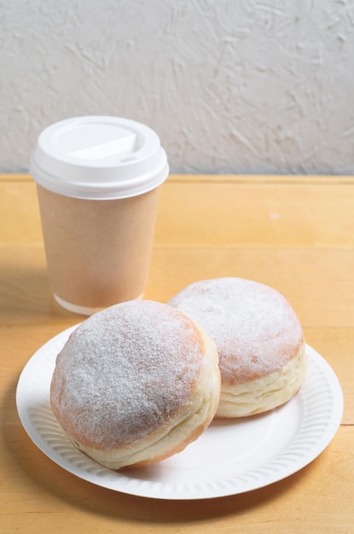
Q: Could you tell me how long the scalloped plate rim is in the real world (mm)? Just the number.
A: 164
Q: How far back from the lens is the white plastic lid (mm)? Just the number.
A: 689
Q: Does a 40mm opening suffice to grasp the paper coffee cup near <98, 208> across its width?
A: no
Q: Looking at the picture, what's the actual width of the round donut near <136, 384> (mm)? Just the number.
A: 90
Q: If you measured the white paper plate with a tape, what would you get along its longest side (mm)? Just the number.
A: 167
